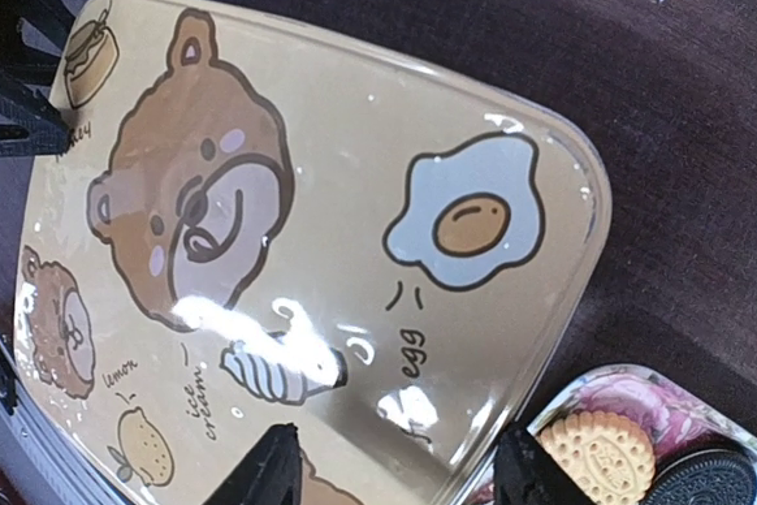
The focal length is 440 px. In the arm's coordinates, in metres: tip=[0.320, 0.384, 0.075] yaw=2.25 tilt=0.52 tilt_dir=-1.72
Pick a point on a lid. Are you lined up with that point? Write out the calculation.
Lid: pixel (295, 224)
Going straight down, the gripper lands at: (396, 443)
Error right in the image ≈ -0.023 m
Error up in the image ≈ 0.052 m
Image right, in the arm's axes = (cos(yaw), sin(yaw)) = (cos(2.25), sin(2.25)) = (-0.628, 0.778)
Image up, in the arm's axes = (-sin(yaw), cos(yaw)) = (-0.778, -0.628)
Move = error right * image right + error up * image up = -0.023 * (-0.628, 0.778) + 0.052 * (-0.778, -0.628) = (-0.026, -0.051) m
Target = tip + move = (0.320, 0.384) + (-0.026, -0.051) = (0.294, 0.333) m
Distance to move = sqrt((-0.026)^2 + (-0.051)^2) = 0.057 m
Lined up (within 0.02 m)? 0.057 >= 0.02, so no
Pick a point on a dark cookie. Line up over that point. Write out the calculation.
Dark cookie: pixel (709, 486)
Going straight down, the gripper lands at: (396, 443)
Error right in the image ≈ 0.096 m
Error up in the image ≈ -0.043 m
Image right, in the arm's axes = (cos(yaw), sin(yaw)) = (cos(2.25), sin(2.25)) = (-0.628, 0.778)
Image up, in the arm's axes = (-sin(yaw), cos(yaw)) = (-0.778, -0.628)
Move = error right * image right + error up * image up = 0.096 * (-0.628, 0.778) + (-0.043) * (-0.778, -0.628) = (-0.027, 0.102) m
Target = tip + move = (0.320, 0.384) + (-0.027, 0.102) = (0.293, 0.486) m
Distance to move = sqrt((-0.027)^2 + 0.102^2) = 0.106 m
Lined up already (within 0.02 m)? 0.106 >= 0.02, so no
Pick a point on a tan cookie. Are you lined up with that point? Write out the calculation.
Tan cookie: pixel (602, 449)
Going straight down, the gripper lands at: (396, 443)
Error right in the image ≈ 0.053 m
Error up in the image ≈ -0.026 m
Image right, in the arm's axes = (cos(yaw), sin(yaw)) = (cos(2.25), sin(2.25)) = (-0.628, 0.778)
Image up, in the arm's axes = (-sin(yaw), cos(yaw)) = (-0.778, -0.628)
Move = error right * image right + error up * image up = 0.053 * (-0.628, 0.778) + (-0.026) * (-0.778, -0.628) = (-0.013, 0.058) m
Target = tip + move = (0.320, 0.384) + (-0.013, 0.058) = (0.307, 0.442) m
Distance to move = sqrt((-0.013)^2 + 0.058^2) = 0.059 m
Lined up (within 0.02 m)? 0.059 >= 0.02, so no
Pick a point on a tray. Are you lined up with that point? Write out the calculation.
Tray: pixel (677, 419)
Going straight down, the gripper lands at: (396, 443)
Error right in the image ≈ 0.081 m
Error up in the image ≈ -0.022 m (as if seen from straight overhead; perspective puts the point's pixel above the landing spot)
Image right, in the arm's axes = (cos(yaw), sin(yaw)) = (cos(2.25), sin(2.25)) = (-0.628, 0.778)
Image up, in the arm's axes = (-sin(yaw), cos(yaw)) = (-0.778, -0.628)
Move = error right * image right + error up * image up = 0.081 * (-0.628, 0.778) + (-0.022) * (-0.778, -0.628) = (-0.034, 0.077) m
Target = tip + move = (0.320, 0.384) + (-0.034, 0.077) = (0.286, 0.461) m
Distance to move = sqrt((-0.034)^2 + 0.077^2) = 0.084 m
Lined up (within 0.02 m)? 0.084 >= 0.02, so no
